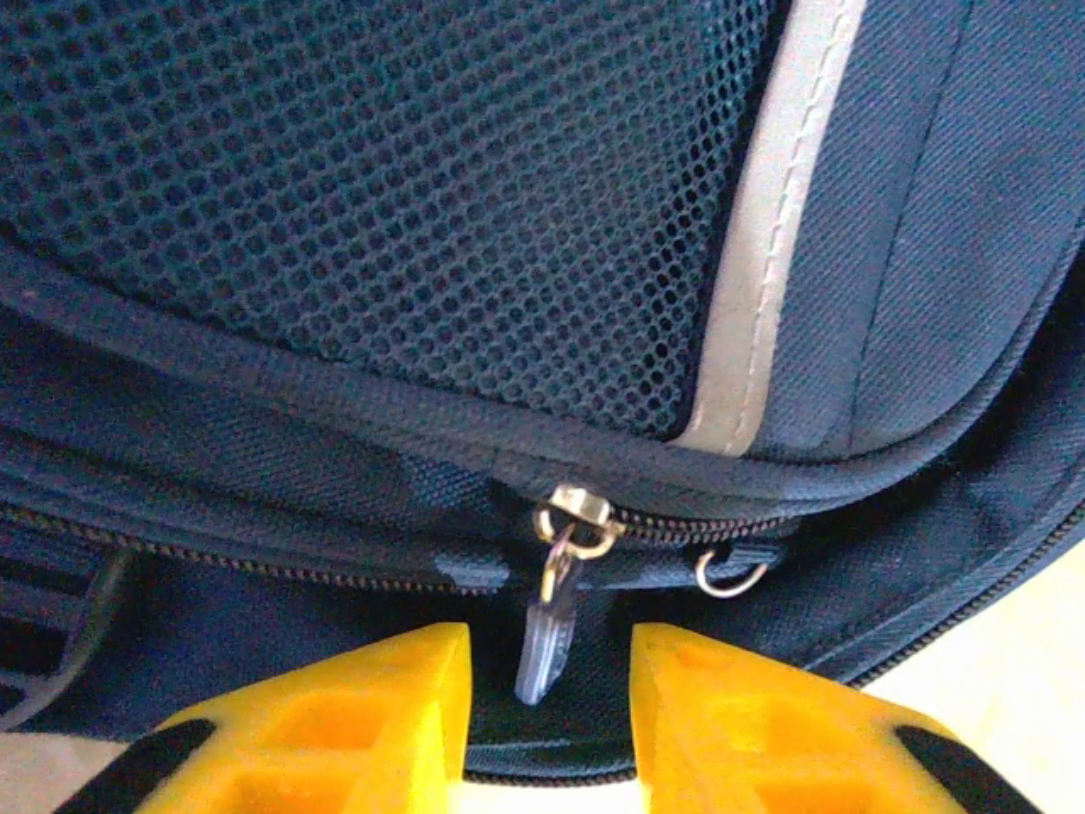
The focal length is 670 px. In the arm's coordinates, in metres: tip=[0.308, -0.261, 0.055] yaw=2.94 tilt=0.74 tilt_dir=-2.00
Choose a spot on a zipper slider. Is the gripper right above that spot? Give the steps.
Zipper slider: pixel (551, 614)
Where the gripper would land: (550, 614)
Offset right in the picture ≈ -0.002 m
Offset up in the picture ≈ 0.002 m
Picture right, in the arm's axes = (cos(yaw), sin(yaw)) = (cos(2.94), sin(2.94)) = (-0.980, 0.200)
Picture up, in the arm's axes = (-sin(yaw), cos(yaw)) = (-0.200, -0.980)
Move = offset right · picture right + offset up · picture up = -0.002 · (-0.980, 0.200) + 0.002 · (-0.200, -0.980) = (0.002, -0.002) m
Goal = tip + move = (0.308, -0.261) + (0.002, -0.002) = (0.310, -0.263) m
Distance to move = √(0.002² + (-0.002)²) = 0.003 m
Lined up (within 0.02 m)? 0.003 < 0.02, so yes
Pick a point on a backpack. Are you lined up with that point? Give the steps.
Backpack: pixel (551, 326)
Where the gripper would land: (550, 614)
Offset right in the picture ≈ -0.006 m
Offset up in the picture ≈ 0.031 m
Picture right, in the arm's axes = (cos(yaw), sin(yaw)) = (cos(2.94), sin(2.94)) = (-0.980, 0.200)
Picture up, in the arm's axes = (-sin(yaw), cos(yaw)) = (-0.200, -0.980)
Move = offset right · picture right + offset up · picture up = -0.006 · (-0.980, 0.200) + 0.031 · (-0.200, -0.980) = (0.000, -0.032) m
Goal = tip + move = (0.308, -0.261) + (0.000, -0.032) = (0.308, -0.293) m
Distance to move = √(0.000² + (-0.032)²) = 0.032 m
Lined up (within 0.02 m)? 0.032 ≥ 0.02, so no
